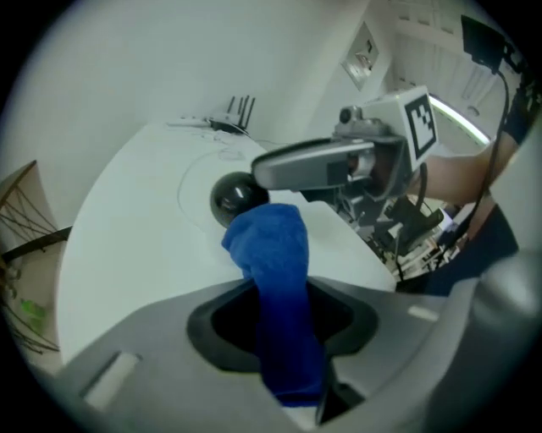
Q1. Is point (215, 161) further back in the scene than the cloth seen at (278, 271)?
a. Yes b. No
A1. a.

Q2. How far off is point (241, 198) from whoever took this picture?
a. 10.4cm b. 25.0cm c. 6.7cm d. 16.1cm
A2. a.

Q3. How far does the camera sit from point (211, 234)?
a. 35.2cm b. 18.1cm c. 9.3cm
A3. b.

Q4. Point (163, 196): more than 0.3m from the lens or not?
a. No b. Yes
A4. a.

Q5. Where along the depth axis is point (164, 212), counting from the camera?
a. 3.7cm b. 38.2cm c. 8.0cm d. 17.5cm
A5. d.

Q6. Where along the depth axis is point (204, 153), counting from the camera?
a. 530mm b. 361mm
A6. b.

